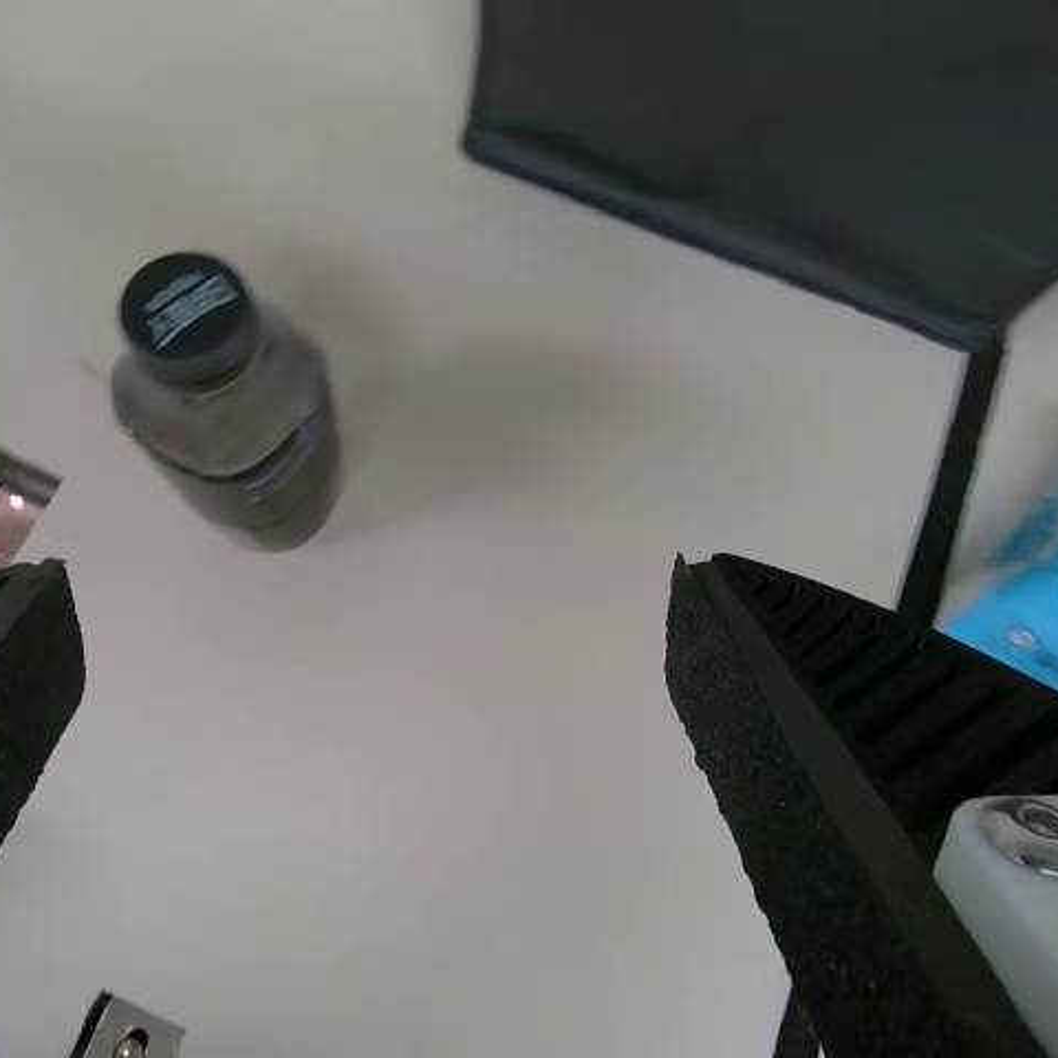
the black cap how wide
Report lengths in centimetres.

3.7 centimeters

